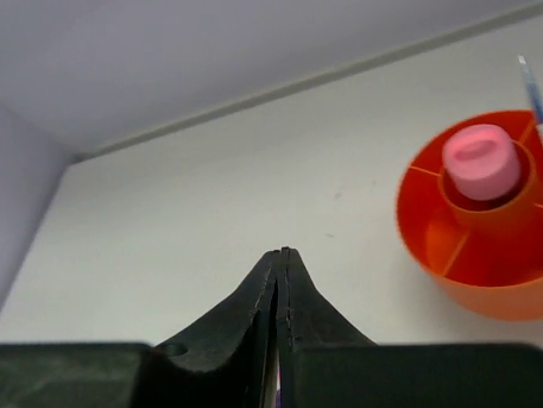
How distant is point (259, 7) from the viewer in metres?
0.629

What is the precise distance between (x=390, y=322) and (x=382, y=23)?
0.395m

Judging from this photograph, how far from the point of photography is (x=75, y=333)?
68.0 cm

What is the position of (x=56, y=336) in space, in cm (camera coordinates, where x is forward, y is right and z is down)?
(70.2, -31.3, 19.3)

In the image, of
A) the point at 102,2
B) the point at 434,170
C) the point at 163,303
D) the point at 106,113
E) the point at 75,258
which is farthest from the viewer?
the point at 106,113

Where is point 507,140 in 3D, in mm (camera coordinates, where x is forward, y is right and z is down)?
(272, 142, -38)

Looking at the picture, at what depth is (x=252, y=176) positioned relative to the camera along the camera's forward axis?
637mm

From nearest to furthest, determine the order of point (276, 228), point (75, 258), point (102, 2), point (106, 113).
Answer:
point (276, 228), point (102, 2), point (75, 258), point (106, 113)

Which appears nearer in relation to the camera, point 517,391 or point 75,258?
point 517,391

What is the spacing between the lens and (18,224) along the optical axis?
0.896 meters

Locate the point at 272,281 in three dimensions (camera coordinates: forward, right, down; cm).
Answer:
(11.3, 0.0, 1.9)

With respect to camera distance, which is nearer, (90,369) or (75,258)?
(90,369)

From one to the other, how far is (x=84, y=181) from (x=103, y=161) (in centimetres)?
5.2

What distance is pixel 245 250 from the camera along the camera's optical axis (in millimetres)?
574

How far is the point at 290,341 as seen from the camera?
7.7cm

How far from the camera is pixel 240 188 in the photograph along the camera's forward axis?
64.0 centimetres

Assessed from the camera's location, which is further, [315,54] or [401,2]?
[315,54]

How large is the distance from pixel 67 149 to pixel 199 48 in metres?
0.440

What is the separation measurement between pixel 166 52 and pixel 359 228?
0.439 m

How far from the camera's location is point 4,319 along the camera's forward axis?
812 millimetres

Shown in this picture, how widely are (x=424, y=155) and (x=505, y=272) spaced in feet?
0.350

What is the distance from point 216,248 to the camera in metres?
0.605

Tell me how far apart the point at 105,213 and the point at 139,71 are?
0.243 metres
